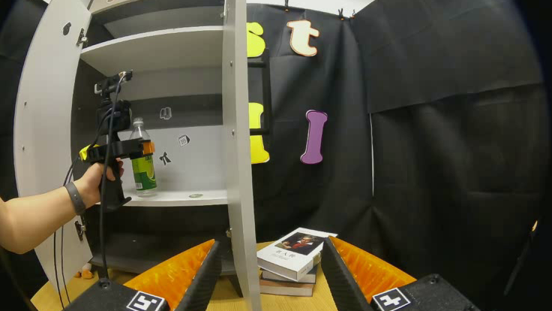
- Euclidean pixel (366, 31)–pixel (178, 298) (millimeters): 1440
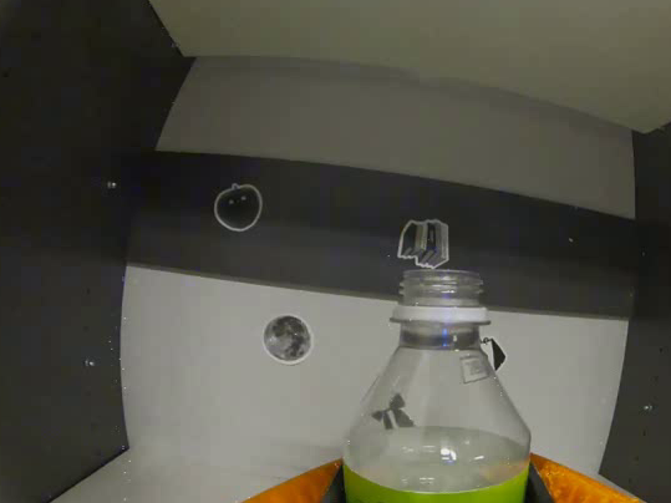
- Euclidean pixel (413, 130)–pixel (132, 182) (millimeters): 239
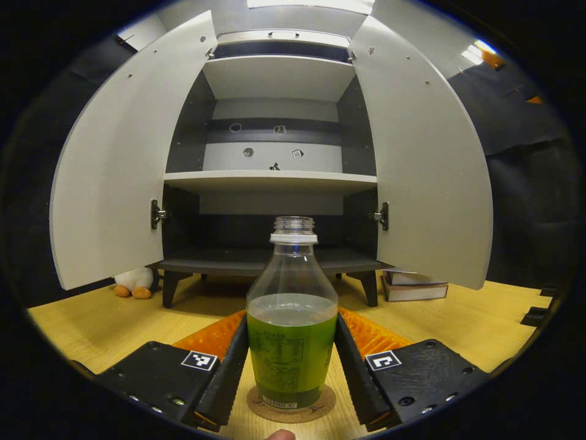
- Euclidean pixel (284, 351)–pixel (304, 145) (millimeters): 651
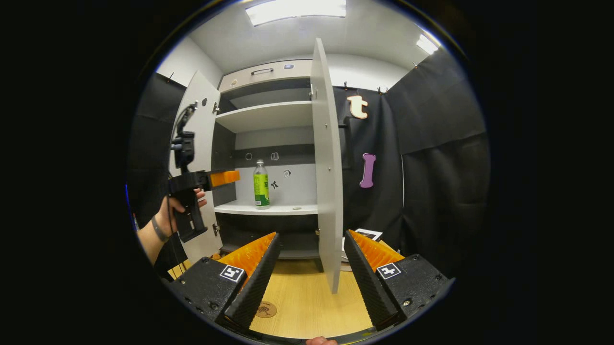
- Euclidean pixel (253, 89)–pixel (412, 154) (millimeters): 1177
